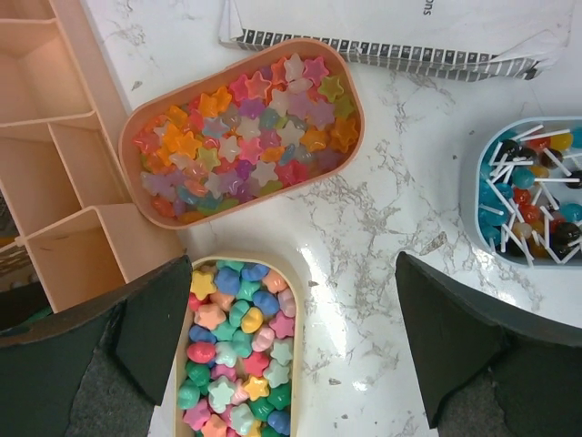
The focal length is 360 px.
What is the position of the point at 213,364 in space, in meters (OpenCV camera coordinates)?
(-0.073, 0.127, 0.312)

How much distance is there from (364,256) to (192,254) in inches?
6.07

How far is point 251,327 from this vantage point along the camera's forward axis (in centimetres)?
29.6

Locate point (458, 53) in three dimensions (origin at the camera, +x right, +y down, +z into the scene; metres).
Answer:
(0.117, -0.120, 0.254)

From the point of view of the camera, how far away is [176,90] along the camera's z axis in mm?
271

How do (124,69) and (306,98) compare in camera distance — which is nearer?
(306,98)

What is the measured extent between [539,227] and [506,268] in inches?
1.69

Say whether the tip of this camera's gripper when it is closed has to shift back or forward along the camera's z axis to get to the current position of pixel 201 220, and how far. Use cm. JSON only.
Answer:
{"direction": "forward", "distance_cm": 12.8}

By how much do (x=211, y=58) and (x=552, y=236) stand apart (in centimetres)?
30.4

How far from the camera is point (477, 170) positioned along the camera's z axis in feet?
0.791

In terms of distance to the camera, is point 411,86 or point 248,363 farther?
point 248,363

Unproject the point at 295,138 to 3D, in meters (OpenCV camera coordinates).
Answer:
(-0.001, -0.064, 0.285)

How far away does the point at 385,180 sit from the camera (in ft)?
0.962

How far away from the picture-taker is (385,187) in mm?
294

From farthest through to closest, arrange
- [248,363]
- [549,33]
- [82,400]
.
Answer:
[248,363], [549,33], [82,400]

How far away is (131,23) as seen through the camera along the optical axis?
0.316 meters

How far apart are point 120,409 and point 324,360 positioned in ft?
0.810

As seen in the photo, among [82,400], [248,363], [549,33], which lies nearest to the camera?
[82,400]

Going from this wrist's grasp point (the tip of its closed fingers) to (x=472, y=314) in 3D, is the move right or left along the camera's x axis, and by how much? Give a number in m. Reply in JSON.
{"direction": "right", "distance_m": 0.044}

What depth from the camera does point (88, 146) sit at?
0.295 m

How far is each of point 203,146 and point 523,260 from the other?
257 millimetres

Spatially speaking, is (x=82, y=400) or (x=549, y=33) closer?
(x=82, y=400)

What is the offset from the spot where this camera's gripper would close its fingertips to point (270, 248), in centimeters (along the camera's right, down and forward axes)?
(-2.1, 0.7, 16.4)

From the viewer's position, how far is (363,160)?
0.294 metres

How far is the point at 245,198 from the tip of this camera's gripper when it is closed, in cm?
15.4

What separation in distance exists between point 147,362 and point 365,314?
0.748 ft

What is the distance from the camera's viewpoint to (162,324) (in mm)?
117
